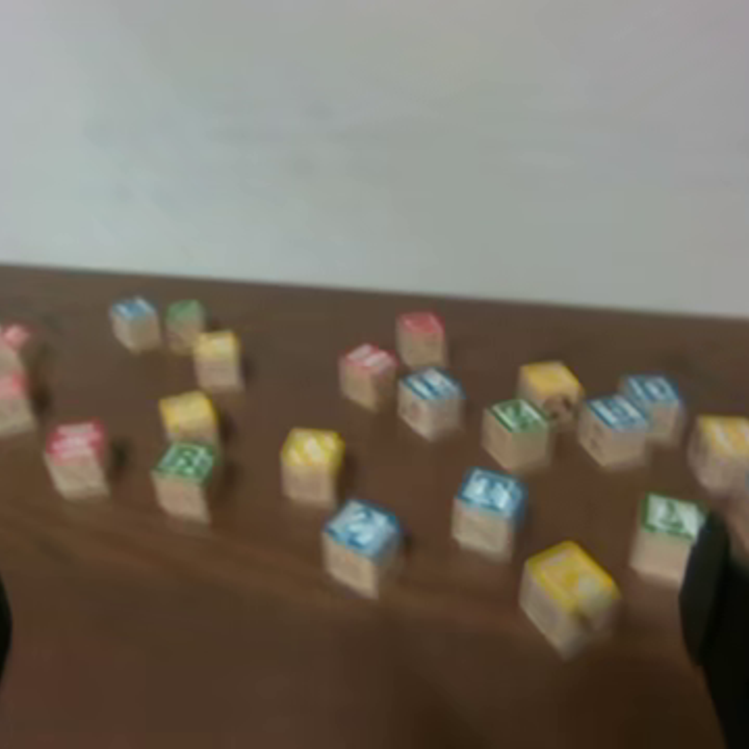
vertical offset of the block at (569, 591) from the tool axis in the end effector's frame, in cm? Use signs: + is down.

14.4

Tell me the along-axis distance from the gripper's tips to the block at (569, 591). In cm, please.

16.2

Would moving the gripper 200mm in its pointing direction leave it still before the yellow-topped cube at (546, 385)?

Yep

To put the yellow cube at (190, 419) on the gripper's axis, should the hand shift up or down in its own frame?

down

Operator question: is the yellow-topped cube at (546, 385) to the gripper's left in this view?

Nope

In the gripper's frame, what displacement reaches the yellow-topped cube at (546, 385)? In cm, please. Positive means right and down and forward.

13.2, 11.8, 32.2

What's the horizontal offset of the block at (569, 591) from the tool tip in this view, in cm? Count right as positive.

10.2

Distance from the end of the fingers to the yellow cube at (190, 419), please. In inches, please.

13.6

